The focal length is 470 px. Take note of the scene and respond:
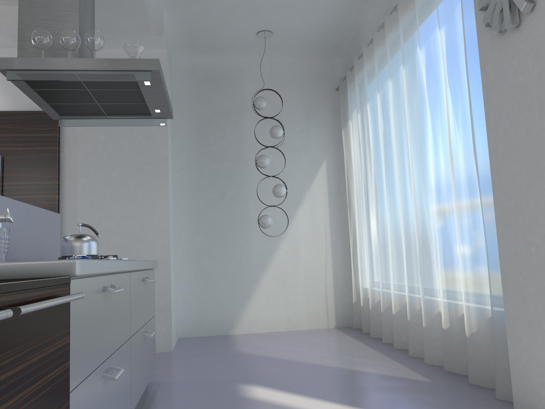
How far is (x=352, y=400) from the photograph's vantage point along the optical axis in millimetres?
2899

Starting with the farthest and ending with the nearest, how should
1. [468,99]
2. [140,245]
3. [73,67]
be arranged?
[140,245], [468,99], [73,67]

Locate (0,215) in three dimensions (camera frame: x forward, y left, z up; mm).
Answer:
(2121, 1223, -49)

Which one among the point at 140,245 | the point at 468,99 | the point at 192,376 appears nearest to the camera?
the point at 468,99

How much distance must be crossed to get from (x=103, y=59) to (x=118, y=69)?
0.11 meters

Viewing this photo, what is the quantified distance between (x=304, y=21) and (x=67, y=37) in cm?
308

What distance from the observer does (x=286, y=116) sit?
6.12 metres

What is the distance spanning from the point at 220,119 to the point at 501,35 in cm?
392

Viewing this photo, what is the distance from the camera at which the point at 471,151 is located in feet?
10.3

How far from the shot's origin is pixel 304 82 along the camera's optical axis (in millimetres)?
6208

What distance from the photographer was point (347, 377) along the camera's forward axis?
135 inches

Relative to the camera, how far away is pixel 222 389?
3272 millimetres

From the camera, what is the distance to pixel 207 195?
5874 mm

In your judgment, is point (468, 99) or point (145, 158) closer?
point (468, 99)

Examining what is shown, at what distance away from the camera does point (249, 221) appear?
5.90 m

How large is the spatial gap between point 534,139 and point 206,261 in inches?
163

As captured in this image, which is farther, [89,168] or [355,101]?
[355,101]

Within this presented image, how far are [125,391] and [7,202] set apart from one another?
1279 millimetres

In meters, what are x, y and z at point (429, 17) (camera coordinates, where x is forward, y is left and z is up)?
(3.61, -1.20, 1.43)

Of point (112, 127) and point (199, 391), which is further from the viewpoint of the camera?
point (112, 127)

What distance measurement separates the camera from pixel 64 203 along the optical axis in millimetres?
4821

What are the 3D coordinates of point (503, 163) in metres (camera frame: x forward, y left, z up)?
(2.62, -1.28, 0.23)

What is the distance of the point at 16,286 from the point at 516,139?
7.90 feet
